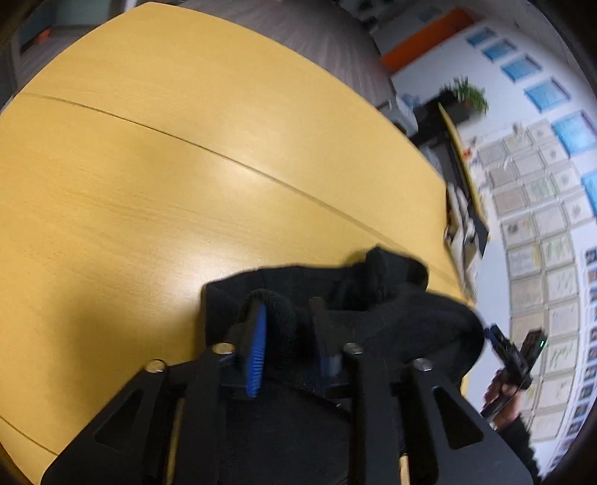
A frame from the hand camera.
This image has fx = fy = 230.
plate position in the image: plate not visible
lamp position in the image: not found
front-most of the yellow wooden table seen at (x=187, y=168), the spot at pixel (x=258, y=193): the yellow wooden table seen at (x=187, y=168)
